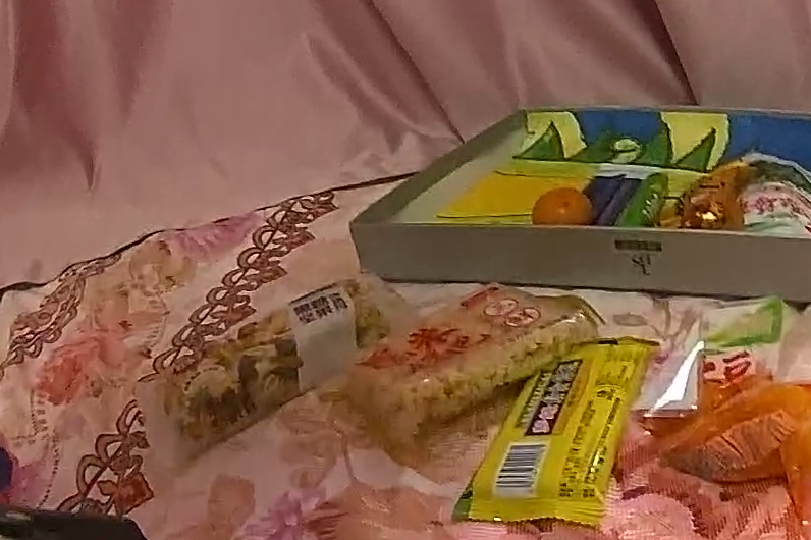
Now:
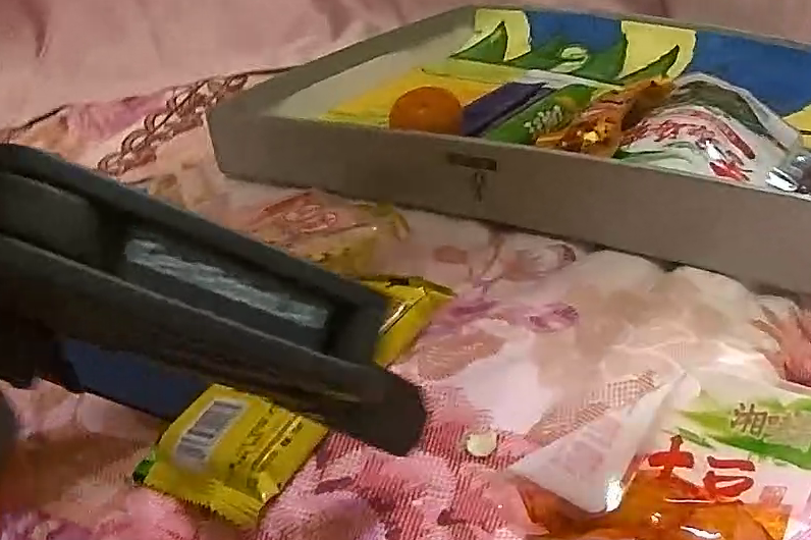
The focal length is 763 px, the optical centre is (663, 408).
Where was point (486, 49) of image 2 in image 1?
[543, 148]
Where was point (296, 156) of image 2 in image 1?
[458, 256]
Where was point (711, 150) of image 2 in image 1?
[801, 216]
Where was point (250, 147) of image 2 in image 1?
[396, 253]
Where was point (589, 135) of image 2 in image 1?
[707, 215]
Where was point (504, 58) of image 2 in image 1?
[565, 155]
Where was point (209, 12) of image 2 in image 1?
[263, 136]
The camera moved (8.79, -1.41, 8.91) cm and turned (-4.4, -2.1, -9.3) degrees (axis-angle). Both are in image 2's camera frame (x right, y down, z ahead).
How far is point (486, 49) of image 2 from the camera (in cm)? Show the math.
Same point in image 1: (543, 148)
Lens distortion: too large to triangulate
Depth ≈ 48.5 cm
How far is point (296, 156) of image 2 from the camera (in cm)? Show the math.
Same point in image 1: (458, 256)
Lens distortion: too large to triangulate
Depth ≈ 30.7 cm
